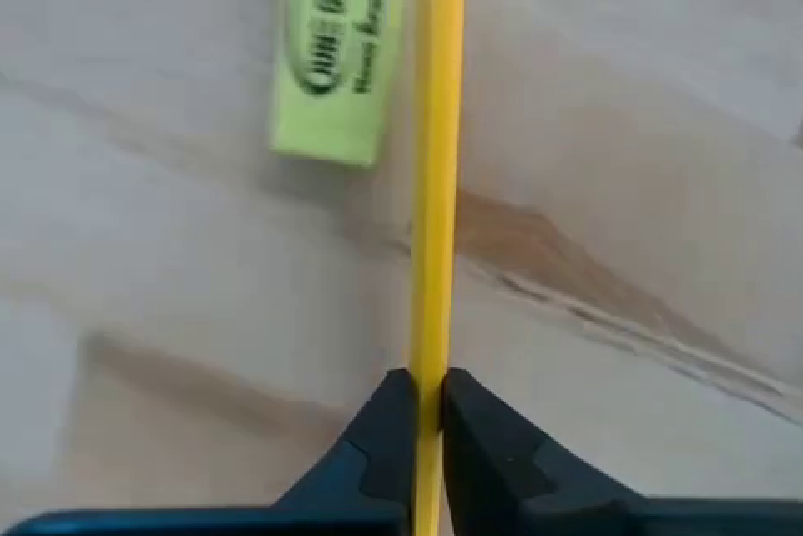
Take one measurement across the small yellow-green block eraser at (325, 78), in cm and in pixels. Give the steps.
True size ≈ 2.0 cm
Opposite edges: (274, 73), (390, 85)
Apparent size = √((390 - 274)² + (85 - 73)²) = 117 px
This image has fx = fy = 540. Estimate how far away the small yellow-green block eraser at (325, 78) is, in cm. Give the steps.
Distance from the camera = focal length × true size / apparent size = 540 × 2.0 / 117 = 9.2 cm
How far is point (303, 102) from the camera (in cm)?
9.5
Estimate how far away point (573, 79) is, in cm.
9.8
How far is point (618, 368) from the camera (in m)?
0.116
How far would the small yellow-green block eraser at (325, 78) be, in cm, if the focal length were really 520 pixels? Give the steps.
Distance from the camera = focal length × true size / apparent size = 520 × 2.0 / 117 = 8.9 cm
